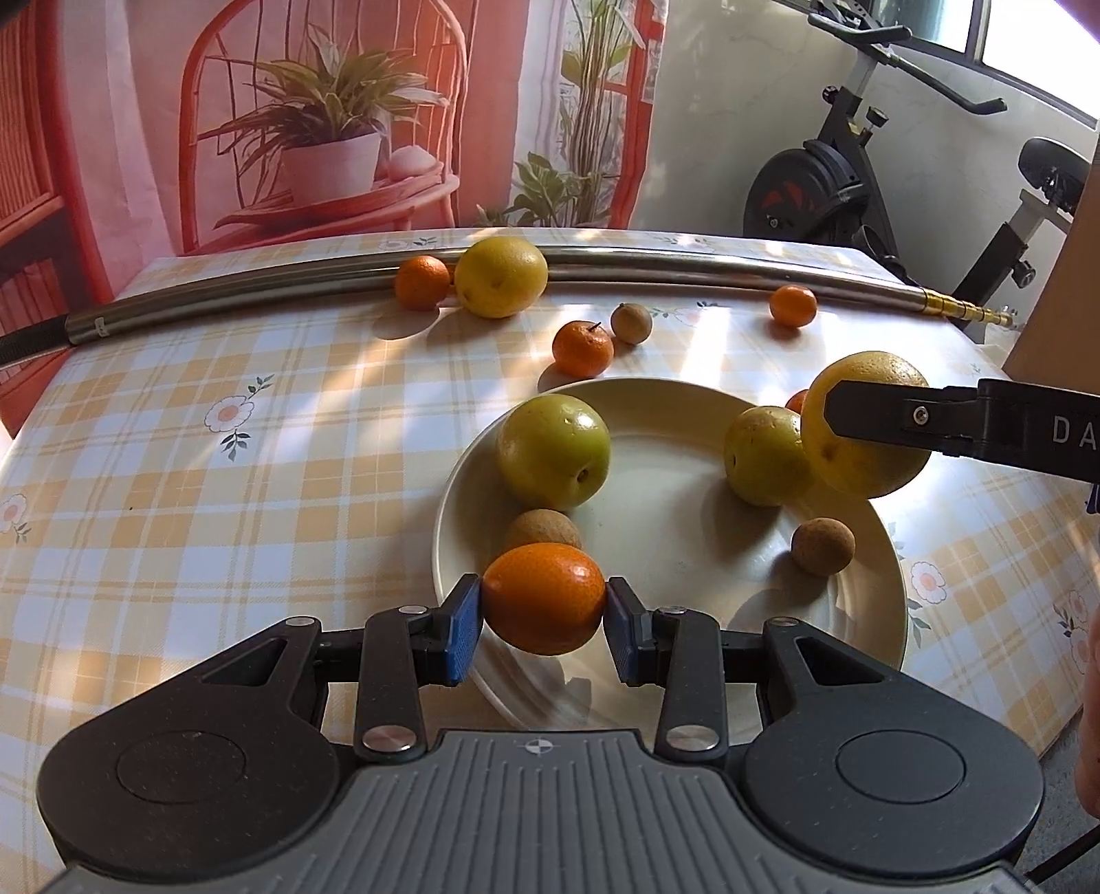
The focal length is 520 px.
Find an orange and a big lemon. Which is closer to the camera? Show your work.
Orange: at (544, 597), depth: about 12.9 cm
Big lemon: at (502, 271), depth: about 29.8 cm
Depths: 12.9 < 29.8
Answer: orange
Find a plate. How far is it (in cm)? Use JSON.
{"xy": [666, 522], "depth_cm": 22.0}
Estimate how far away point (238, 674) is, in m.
0.074
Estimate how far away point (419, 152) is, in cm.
61.6
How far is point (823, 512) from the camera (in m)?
0.218
